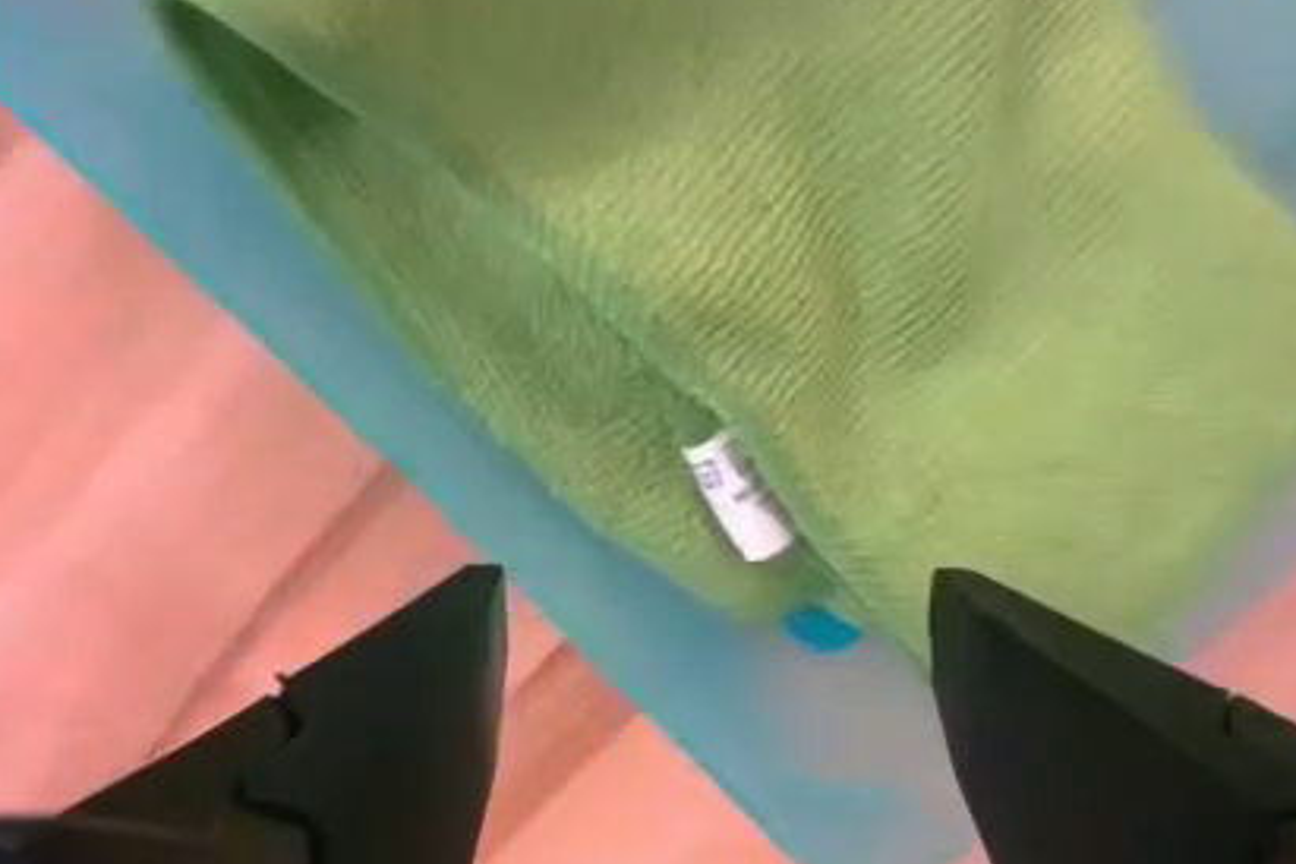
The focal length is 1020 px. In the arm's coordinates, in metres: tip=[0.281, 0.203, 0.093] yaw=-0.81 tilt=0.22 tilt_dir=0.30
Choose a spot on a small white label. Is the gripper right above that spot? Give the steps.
Small white label: at (736, 496)
Spot straight below the gripper: (668, 520)
Gap right in the image ~ 0.010 m
Gap up in the image ~ 0.004 m
Image right, in the arm's axes = (cos(yaw), sin(yaw)) = (cos(-0.81), sin(-0.81)) = (0.689, -0.724)
Image up, in the arm's axes = (-sin(yaw), cos(yaw)) = (0.724, 0.689)
Move = gap right * image right + gap up * image up = 0.010 * (0.689, -0.724) + 0.004 * (0.724, 0.689) = (0.010, -0.004) m
Target = tip + move = (0.281, 0.203) + (0.010, -0.004) = (0.291, 0.199) m
Distance to move = sqrt(0.010**2 + (-0.004)**2) = 0.011 m
Lined up (within 0.02 m)? 0.011 < 0.02, so yes
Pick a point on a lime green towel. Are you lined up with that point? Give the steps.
Lime green towel: at (871, 269)
Spot straight below the gripper: (668, 520)
Gap right in the image ~ 0.030 m
Gap up in the image ~ 0.037 m
Image right, in the arm's axes = (cos(yaw), sin(yaw)) = (cos(-0.81), sin(-0.81)) = (0.689, -0.724)
Image up, in the arm's axes = (-sin(yaw), cos(yaw)) = (0.724, 0.689)
Move = gap right * image right + gap up * image up = 0.030 * (0.689, -0.724) + 0.037 * (0.724, 0.689) = (0.047, 0.004) m
Target = tip + move = (0.281, 0.203) + (0.047, 0.004) = (0.328, 0.207) m
Distance to move = sqrt(0.047**2 + 0.004**2) = 0.047 m
Lined up (within 0.02 m)? 0.047 >= 0.02, so no
